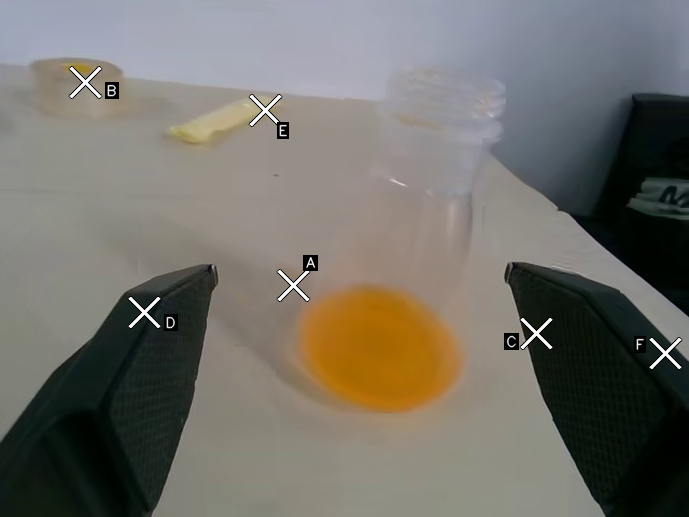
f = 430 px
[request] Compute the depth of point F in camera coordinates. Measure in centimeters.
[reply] 6.2 centimetres
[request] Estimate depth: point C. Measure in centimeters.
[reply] 8.9 centimetres
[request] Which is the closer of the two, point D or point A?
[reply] point D
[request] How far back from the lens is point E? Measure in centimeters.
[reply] 63.0 centimetres
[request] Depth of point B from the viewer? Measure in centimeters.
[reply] 50.9 centimetres
